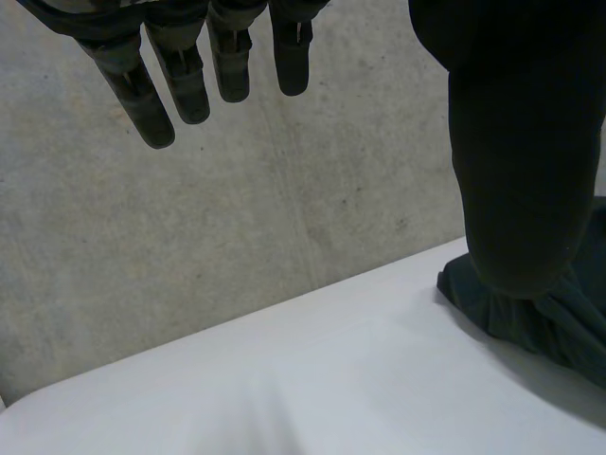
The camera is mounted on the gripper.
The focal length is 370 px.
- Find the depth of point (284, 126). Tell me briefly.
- Roughly 27.4 inches.
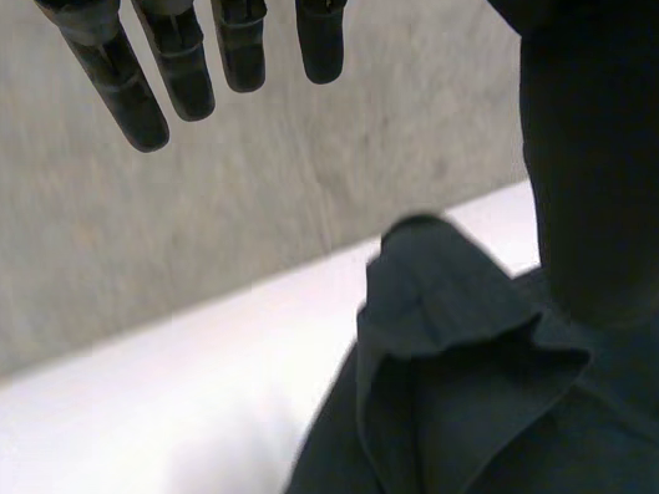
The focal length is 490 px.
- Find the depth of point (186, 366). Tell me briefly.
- Roughly 21.7 inches.
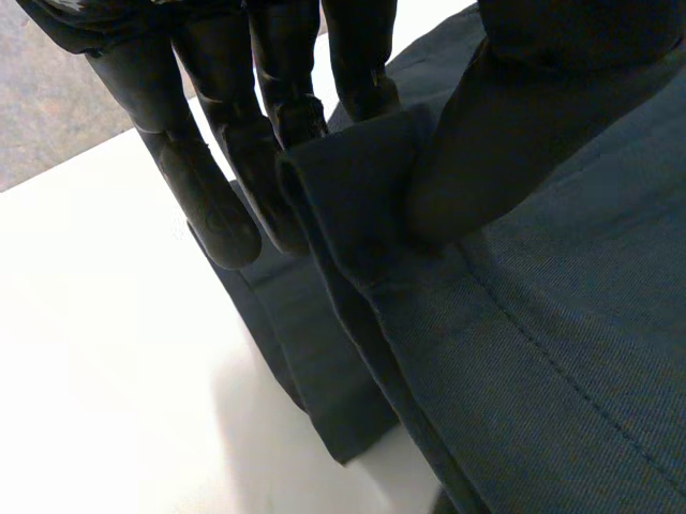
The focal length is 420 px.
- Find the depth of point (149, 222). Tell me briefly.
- Roughly 16.2 inches.
